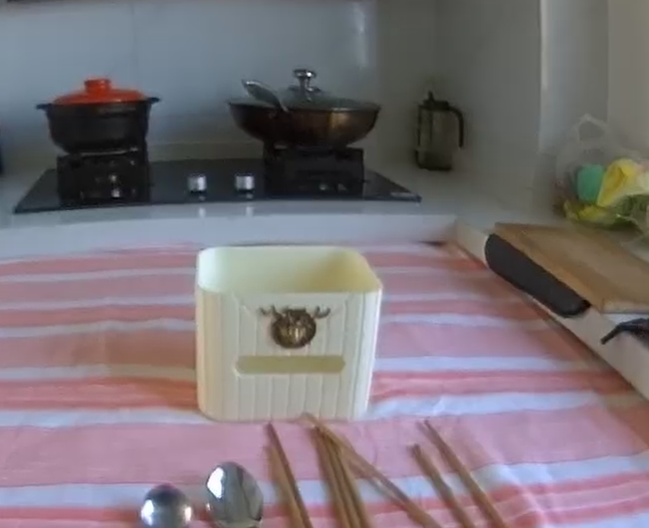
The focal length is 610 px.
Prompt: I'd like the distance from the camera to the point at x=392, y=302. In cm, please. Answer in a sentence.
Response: The distance from the camera to the point at x=392, y=302 is 82.4cm.

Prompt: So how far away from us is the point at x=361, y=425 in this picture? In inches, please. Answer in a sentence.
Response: The camera is separated from the point at x=361, y=425 by 21.5in.

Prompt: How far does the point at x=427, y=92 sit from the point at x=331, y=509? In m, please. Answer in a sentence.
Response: The segment joining the point at x=331, y=509 and the point at x=427, y=92 has a length of 1.355m.

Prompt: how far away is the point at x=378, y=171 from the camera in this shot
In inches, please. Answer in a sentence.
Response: From where the picture was taken, the point at x=378, y=171 is about 57.0in away.

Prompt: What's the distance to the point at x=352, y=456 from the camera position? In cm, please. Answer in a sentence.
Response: The estimated depth of the point at x=352, y=456 from the camera is 49.8cm.

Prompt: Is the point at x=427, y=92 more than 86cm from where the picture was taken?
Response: Yes

